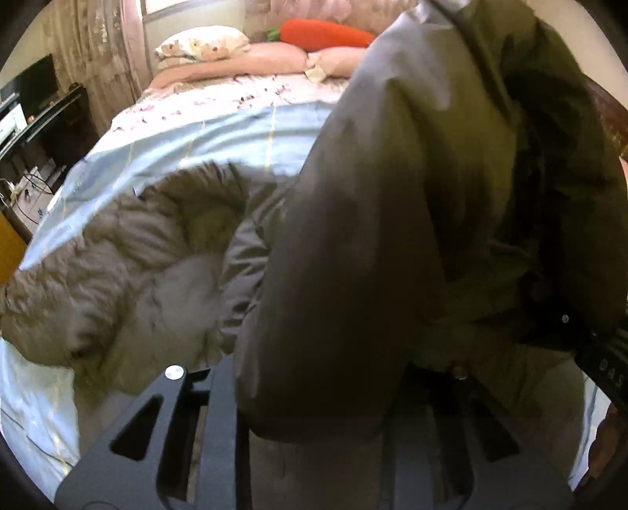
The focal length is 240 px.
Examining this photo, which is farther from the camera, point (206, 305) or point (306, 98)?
point (306, 98)

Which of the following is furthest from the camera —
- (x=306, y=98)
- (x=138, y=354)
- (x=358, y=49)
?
(x=358, y=49)

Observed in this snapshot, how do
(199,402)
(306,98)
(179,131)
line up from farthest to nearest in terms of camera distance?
(306,98)
(179,131)
(199,402)

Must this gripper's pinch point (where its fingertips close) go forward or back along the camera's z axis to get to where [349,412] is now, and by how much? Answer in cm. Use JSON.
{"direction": "back", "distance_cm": 7.3}

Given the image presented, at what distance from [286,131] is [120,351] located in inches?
17.16

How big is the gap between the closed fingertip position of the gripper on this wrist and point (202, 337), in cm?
10.8

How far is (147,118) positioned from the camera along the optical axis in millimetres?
507

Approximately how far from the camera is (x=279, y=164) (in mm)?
352

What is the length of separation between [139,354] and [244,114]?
487 millimetres

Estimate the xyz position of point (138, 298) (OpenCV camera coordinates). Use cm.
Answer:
(-16.7, 4.6, 18.2)

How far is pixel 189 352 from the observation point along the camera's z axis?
166mm

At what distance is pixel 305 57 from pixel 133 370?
1061 mm

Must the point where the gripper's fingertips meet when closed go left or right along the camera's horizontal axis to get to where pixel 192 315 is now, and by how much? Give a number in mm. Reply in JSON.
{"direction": "left", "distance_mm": 103}

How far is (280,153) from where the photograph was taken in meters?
0.374

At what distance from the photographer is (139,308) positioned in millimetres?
177

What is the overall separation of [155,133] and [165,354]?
46.5 centimetres

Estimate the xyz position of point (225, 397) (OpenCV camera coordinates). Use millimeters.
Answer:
(-27, 45, 61)

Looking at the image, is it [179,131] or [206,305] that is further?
[179,131]

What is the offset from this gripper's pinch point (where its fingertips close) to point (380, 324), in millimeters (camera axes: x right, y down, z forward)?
(16, -17, -76)

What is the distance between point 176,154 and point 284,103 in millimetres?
293

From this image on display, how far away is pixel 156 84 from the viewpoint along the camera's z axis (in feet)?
2.102

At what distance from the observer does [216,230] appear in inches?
9.61

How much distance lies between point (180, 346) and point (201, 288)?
56 mm

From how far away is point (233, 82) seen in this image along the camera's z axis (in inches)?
25.62

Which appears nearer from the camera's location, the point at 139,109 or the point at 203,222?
the point at 203,222

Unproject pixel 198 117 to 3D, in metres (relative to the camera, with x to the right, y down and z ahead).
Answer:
(-0.272, -0.314, 0.461)

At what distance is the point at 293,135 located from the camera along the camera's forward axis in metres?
0.413
